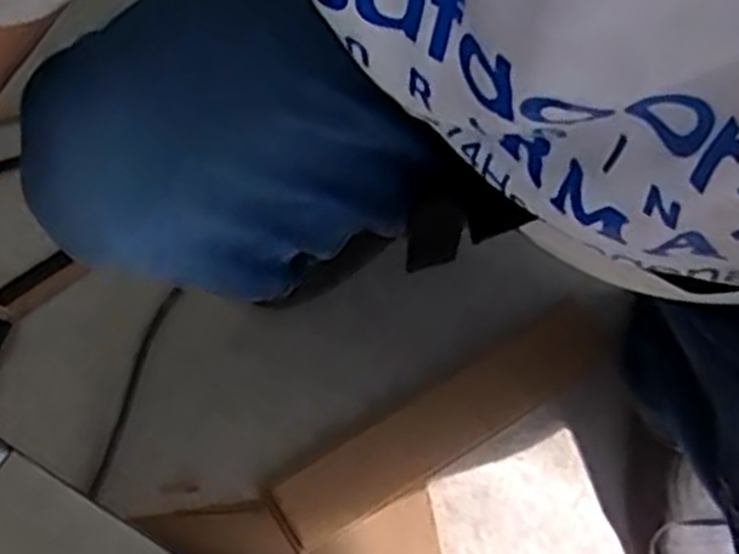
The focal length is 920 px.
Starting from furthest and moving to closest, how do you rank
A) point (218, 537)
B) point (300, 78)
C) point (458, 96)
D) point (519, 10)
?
point (218, 537)
point (300, 78)
point (458, 96)
point (519, 10)

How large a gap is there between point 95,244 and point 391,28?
181 millimetres

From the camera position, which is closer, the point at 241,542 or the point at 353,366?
the point at 241,542

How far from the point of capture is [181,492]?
73.1 cm

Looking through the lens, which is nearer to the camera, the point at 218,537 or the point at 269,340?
the point at 218,537

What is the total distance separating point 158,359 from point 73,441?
9.7 cm

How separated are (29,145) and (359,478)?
412mm

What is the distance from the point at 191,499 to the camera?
0.729 m

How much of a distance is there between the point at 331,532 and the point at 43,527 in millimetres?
330

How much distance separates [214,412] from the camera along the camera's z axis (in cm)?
76.6

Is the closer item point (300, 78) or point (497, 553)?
point (300, 78)

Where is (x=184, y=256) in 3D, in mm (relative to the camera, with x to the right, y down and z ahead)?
(-92, -10, 454)

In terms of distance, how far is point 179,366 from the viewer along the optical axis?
30.51 inches

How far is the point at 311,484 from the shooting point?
2.464 feet

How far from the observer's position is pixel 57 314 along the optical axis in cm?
78.4

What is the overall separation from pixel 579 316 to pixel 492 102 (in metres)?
0.527

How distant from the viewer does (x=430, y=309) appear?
830 mm

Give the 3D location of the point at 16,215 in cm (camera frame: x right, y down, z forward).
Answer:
(-31.3, -5.4, 79.8)

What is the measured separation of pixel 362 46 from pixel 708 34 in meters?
0.160

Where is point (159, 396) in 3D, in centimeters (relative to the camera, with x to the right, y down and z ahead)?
(-17.6, 10.0, 76.1)

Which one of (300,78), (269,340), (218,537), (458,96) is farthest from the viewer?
(269,340)

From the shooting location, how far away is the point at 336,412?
78.3cm

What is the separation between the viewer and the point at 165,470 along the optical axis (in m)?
0.736
